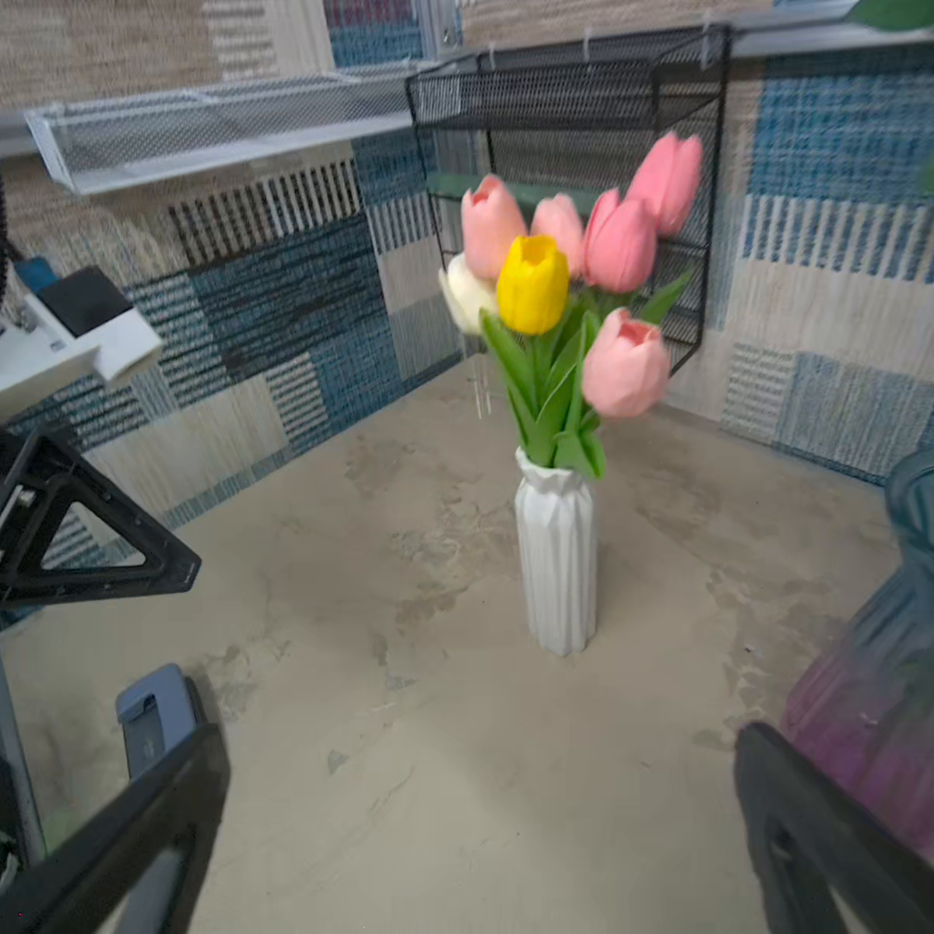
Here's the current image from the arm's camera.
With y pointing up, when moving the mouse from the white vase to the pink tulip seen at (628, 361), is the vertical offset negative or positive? Positive.
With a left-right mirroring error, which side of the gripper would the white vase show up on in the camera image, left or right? Left.
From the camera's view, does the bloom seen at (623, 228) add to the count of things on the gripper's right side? Yes.
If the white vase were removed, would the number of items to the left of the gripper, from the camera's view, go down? No.
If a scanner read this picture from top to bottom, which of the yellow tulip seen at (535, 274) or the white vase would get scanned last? The white vase.
